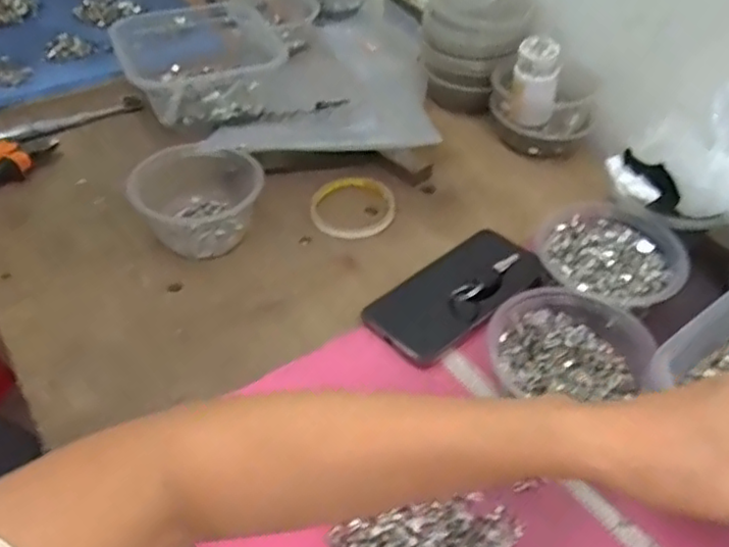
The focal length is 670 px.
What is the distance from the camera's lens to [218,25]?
807mm

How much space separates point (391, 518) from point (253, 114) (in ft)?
1.598

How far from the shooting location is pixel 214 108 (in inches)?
29.28

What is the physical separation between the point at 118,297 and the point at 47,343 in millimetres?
66

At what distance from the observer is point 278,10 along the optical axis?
0.935 metres

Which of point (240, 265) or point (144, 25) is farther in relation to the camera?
point (144, 25)

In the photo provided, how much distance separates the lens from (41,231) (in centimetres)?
62.7

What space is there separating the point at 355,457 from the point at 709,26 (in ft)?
1.768

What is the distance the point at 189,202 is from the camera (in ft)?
2.074

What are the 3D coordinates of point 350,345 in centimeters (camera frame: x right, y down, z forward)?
(-1.1, 5.6, 52.7)

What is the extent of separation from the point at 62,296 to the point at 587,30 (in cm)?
59.4

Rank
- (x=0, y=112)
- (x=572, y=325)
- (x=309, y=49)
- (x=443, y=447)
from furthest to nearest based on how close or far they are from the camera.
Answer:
(x=309, y=49), (x=0, y=112), (x=572, y=325), (x=443, y=447)

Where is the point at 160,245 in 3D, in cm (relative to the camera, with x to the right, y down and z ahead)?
(-18.6, -2.6, 61.4)

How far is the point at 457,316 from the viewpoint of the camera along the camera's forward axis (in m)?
0.556

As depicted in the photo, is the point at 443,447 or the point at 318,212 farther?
the point at 318,212

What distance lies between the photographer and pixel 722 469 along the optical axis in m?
0.296

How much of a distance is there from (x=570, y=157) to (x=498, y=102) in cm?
10.0

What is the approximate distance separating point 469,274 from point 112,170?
1.260 ft

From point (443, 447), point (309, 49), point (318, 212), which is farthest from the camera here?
point (309, 49)

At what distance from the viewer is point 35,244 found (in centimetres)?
61.2

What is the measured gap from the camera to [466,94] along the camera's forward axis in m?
0.766

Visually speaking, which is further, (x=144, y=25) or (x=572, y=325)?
(x=144, y=25)

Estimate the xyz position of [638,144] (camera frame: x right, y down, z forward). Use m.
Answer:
(0.244, -0.115, 0.597)
